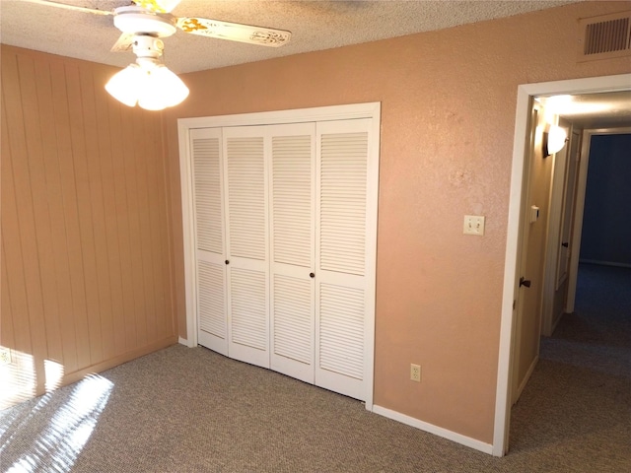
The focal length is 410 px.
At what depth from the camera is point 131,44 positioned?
174cm

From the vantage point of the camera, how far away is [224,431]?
2.54 m

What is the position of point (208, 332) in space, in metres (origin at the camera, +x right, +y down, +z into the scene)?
(-0.95, 0.85, 3.66)

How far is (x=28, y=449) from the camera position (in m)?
2.36

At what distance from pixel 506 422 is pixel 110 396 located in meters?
2.59

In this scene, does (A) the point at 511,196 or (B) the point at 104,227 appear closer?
(A) the point at 511,196

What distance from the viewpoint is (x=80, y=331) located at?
10.2 ft

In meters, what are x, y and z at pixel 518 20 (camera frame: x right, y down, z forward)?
(0.98, -1.05, 2.00)

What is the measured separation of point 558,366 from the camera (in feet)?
11.2

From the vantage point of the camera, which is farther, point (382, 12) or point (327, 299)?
point (327, 299)

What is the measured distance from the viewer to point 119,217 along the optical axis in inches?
128

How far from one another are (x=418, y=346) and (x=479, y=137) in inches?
50.0

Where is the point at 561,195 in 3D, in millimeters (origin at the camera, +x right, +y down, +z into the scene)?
(2363, -393, 3971)

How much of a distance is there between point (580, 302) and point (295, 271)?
4.01 metres

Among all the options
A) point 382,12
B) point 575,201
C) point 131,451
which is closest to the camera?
point 382,12

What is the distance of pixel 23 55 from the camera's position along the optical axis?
8.61 feet

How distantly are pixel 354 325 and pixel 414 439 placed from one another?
2.52ft

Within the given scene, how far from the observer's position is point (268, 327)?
10.7 feet

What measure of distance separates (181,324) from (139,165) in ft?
4.82

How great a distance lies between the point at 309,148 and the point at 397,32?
0.90 m

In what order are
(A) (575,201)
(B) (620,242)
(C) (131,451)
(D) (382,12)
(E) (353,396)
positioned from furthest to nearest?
(B) (620,242), (A) (575,201), (E) (353,396), (C) (131,451), (D) (382,12)

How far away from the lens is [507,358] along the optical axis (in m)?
2.24

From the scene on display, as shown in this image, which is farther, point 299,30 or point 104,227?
point 104,227
